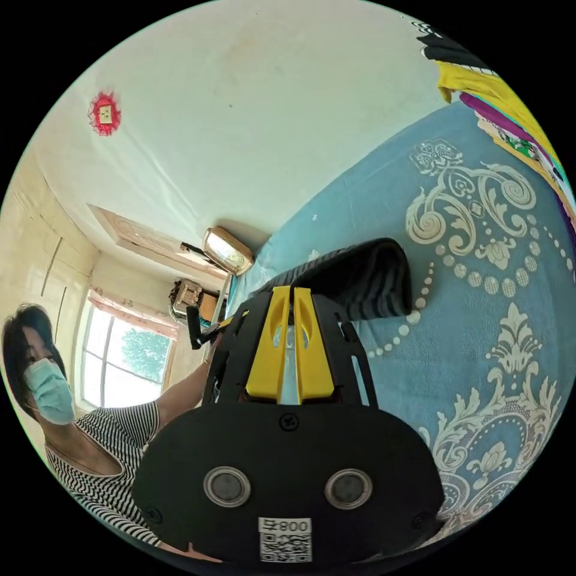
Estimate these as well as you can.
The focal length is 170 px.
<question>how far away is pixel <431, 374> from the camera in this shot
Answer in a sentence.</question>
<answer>The z-distance from the camera to pixel <431, 374> is 6.0 in.</answer>
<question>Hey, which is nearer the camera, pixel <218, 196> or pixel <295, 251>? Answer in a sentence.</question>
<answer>When pixel <218, 196> and pixel <295, 251> are compared by distance to the camera, the closer is pixel <295, 251>.</answer>
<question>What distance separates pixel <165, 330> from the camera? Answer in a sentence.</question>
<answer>The estimated depth of pixel <165, 330> from the camera is 111.4 in.</answer>
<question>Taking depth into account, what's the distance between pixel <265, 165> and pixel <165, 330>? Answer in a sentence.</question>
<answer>The direct distance between pixel <265, 165> and pixel <165, 330> works out to 141.1 in.</answer>
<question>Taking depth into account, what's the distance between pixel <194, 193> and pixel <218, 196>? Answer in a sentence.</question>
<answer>Pixel <194, 193> and pixel <218, 196> sit about 6.4 in from each other.</answer>
